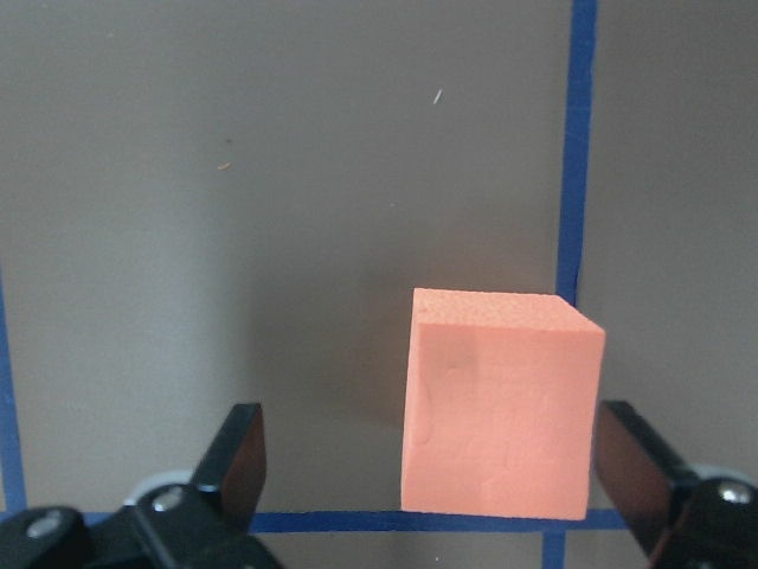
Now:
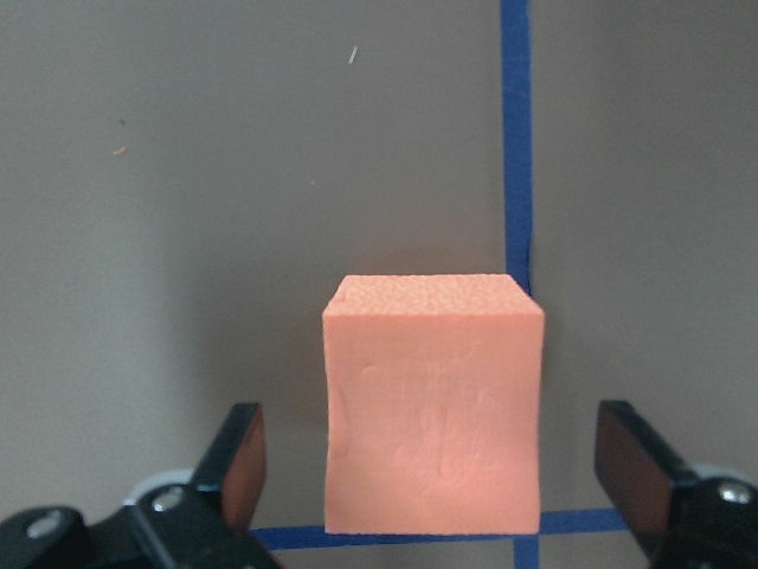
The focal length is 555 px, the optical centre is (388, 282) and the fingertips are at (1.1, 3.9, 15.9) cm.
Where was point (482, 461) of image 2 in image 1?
[542, 456]
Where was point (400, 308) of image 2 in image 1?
[481, 320]
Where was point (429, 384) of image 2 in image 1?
[503, 387]
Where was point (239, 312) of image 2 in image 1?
[312, 316]
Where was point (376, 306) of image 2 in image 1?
[459, 317]
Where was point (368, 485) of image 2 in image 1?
[443, 470]
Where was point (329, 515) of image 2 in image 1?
[407, 494]
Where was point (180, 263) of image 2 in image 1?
[256, 270]
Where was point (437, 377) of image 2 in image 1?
[510, 381]
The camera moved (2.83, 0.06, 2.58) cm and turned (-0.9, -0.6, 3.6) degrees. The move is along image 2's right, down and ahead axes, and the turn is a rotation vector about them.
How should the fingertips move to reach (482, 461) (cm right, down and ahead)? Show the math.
In image 1: (542, 456)
Lens distortion: small
Corrected for the turn = (542, 456) rotated by (0.9, 0.6, -3.6) degrees = (558, 437)
Shift in x = 558 - 482 = 76 px
Pixels from centre = 558 - 388 = 170 px
Depth = (focal length * move right - pixels from centre * move ahead) / shift = (555 * 2.83 - 170 * 2.58) / 76 = (1570.65 - 438.6) / 76 = 1132.05 / 76 = 14.9 cm
Right of the camera = (x - centre x) * depth / focal length = (482 - 388) * 14.9 / 555 = 2.5 cm
Down from the camera = (y - centre y) * depth / focal length = (461 - 282) * 14.9 / 555 = 4.8 cm
Offset = (right, down, depth) - fingertips = (2.5, 4.8, 14.9) - (1.1, 3.9, 15.9) = (1.4, 0.9, -1.0) cm
Between the fingers? yes
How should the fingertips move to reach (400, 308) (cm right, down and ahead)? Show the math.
In image 1: (481, 320)
Lens distortion: small
Corrected for the turn = (481, 320) rotated by (0.9, 0.6, -3.6) degrees = (489, 305)
Shift in x = 489 - 400 = 89 px
Pixels from centre = 489 - 388 = 101 px
Depth = (focal length * move right - pixels from centre * move ahead) / shift = (555 * 2.83 - 101 * 2.58) / 89 = (1570.65 - 260.58) / 89 = 1310.07 / 89 = 14.7 cm
Right of the camera = (x - centre x) * depth / focal length = (400 - 388) * 14.7 / 555 = 0.3 cm
Down from the camera = (y - centre y) * depth / focal length = (308 - 282) * 14.7 / 555 = 0.7 cm
Offset = (right, down, depth) - fingertips = (0.3, 0.7, 14.7) - (1.1, 3.9, 15.9) = (-0.8, -3.2, -1.2) cm
Between the fingers? no
